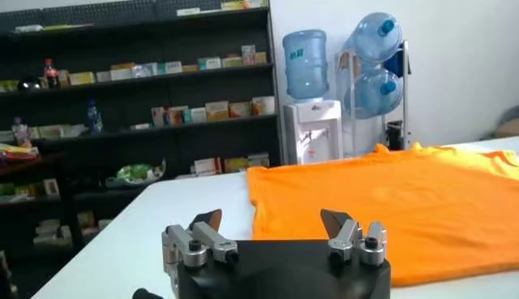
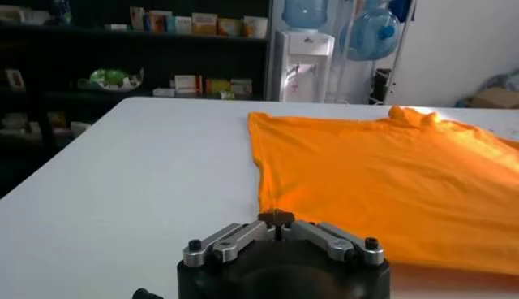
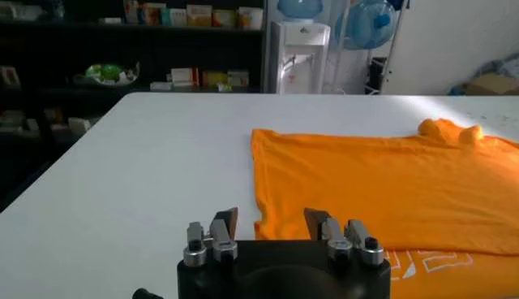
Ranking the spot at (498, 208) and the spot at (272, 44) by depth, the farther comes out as the spot at (272, 44).
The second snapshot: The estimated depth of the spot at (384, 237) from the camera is 0.3m.
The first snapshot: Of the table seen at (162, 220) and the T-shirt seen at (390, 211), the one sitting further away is the table.
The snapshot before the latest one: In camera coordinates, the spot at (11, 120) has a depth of 1.9m.
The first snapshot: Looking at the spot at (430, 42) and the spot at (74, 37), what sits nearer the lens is the spot at (74, 37).
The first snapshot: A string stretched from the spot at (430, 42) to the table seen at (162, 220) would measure 2.2m.
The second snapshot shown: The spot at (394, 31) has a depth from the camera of 1.4m.
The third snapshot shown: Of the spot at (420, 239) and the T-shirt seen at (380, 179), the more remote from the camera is the T-shirt seen at (380, 179).
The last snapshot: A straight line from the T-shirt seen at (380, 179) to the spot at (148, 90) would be 1.6m long.
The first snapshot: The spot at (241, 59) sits 1.7m from the camera.
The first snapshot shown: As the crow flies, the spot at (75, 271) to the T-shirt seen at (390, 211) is 0.4m.
